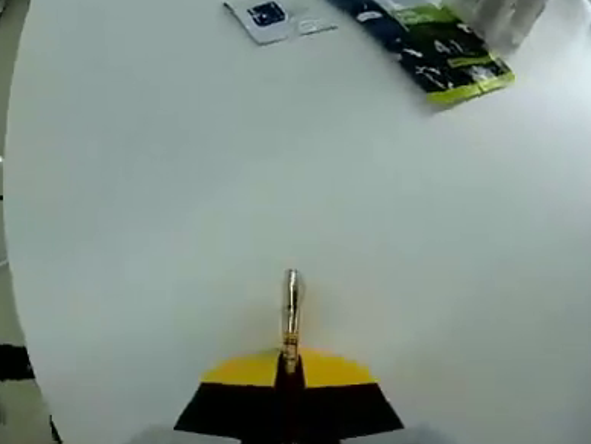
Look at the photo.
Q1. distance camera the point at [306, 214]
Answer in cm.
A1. About 14.9 cm.

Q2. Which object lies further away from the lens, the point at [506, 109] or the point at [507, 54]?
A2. The point at [507, 54].

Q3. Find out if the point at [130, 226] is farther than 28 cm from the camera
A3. No.

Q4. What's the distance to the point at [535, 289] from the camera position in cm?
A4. About 15.0 cm.

